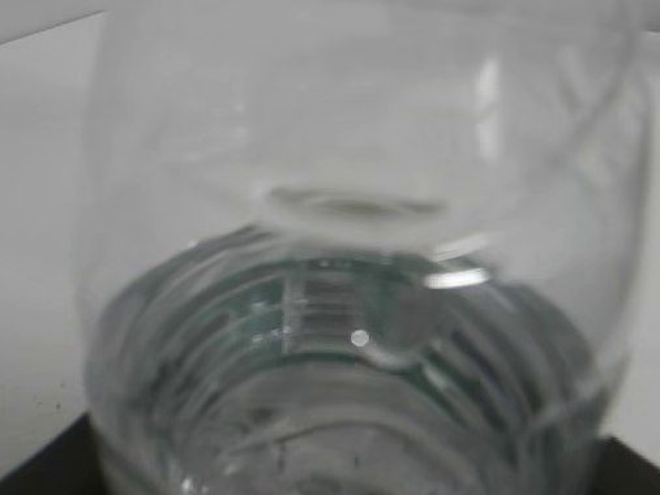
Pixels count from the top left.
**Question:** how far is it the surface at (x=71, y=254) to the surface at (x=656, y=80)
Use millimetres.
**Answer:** approx 385 millimetres

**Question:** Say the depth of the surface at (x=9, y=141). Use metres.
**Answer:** It's 0.292 metres away.

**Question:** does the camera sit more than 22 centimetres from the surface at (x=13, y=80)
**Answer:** yes

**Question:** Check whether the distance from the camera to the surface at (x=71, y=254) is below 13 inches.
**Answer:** yes

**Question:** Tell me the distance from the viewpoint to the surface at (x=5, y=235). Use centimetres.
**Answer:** I'd estimate 23.6 centimetres.

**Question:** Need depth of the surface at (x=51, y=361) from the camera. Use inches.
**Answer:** About 7.4 inches from the camera.

